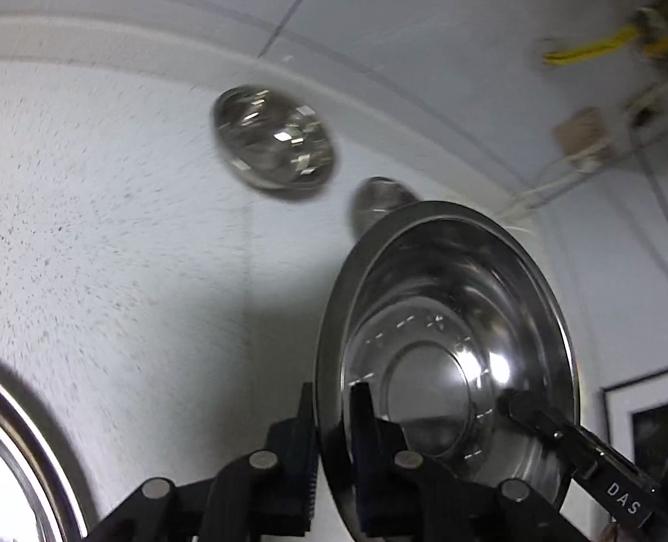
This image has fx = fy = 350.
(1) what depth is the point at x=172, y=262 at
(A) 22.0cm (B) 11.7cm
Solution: A
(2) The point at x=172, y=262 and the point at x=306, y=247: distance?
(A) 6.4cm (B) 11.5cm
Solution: B
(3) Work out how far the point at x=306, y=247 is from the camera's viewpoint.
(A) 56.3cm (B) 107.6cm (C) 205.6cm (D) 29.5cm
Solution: D
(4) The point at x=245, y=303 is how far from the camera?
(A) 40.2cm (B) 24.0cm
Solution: B
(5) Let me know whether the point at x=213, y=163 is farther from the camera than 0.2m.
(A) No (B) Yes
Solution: B
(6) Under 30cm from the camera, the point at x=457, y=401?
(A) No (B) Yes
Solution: B
